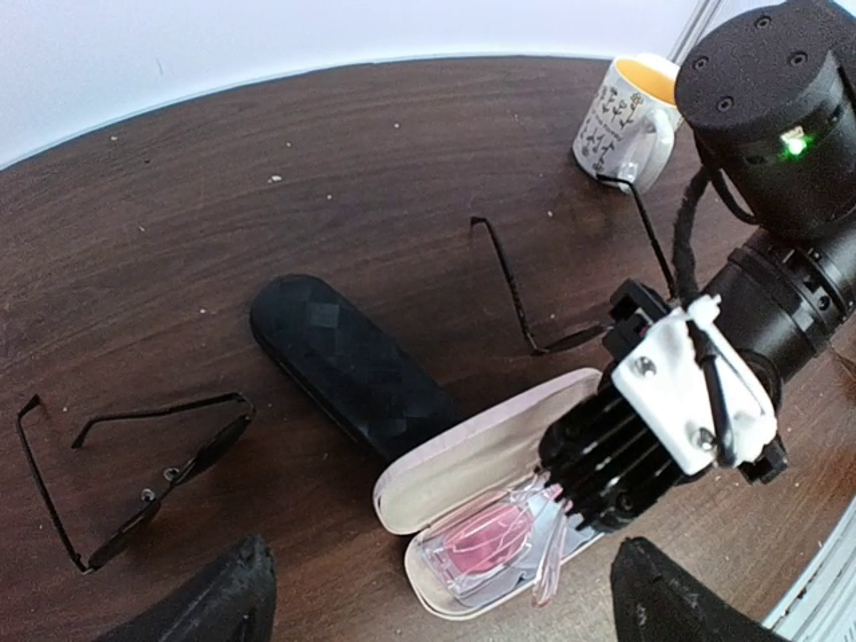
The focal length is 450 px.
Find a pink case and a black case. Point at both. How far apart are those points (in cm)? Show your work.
Pink case: at (488, 451), depth ≈ 24.9 cm
Black case: at (343, 360), depth ≈ 26.3 cm
Offset across the image ≈ 9.9 cm
Depth offset = 26.3 − 24.9 = 1.4 cm
Total distance = √(offset across the image² + depth offset²) = √(9.9² + 1.4²) = 10.0 cm
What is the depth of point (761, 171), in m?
0.105
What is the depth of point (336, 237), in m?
0.348
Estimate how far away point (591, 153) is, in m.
0.420
